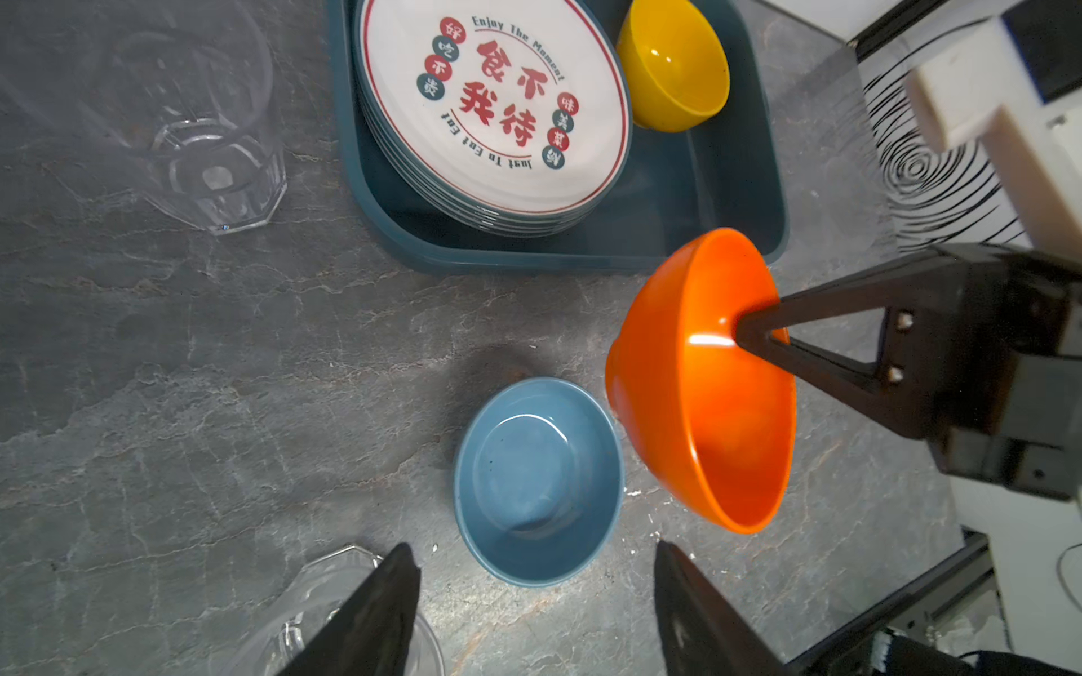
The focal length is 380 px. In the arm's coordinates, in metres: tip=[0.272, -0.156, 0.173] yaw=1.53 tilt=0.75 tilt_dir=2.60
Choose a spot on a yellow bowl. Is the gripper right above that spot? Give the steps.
Yellow bowl: pixel (674, 63)
Where the gripper would land: (425, 473)
Error right in the image ≈ 0.207 m
Error up in the image ≈ 0.341 m
Image right, in the arm's axes = (cos(yaw), sin(yaw)) = (cos(1.53), sin(1.53)) = (0.041, 0.999)
Image up, in the arm's axes = (-sin(yaw), cos(yaw)) = (-0.999, 0.041)
Move = error right · image right + error up · image up = 0.207 · (0.041, 0.999) + 0.341 · (-0.999, 0.041) = (-0.332, 0.221) m
Target = tip + move = (0.272, -0.156) + (-0.332, 0.221) = (-0.060, 0.065) m
Length of the move = √((-0.332)² + 0.221²) = 0.399 m
Lined up (within 0.02 m)? 0.399 ≥ 0.02, so no
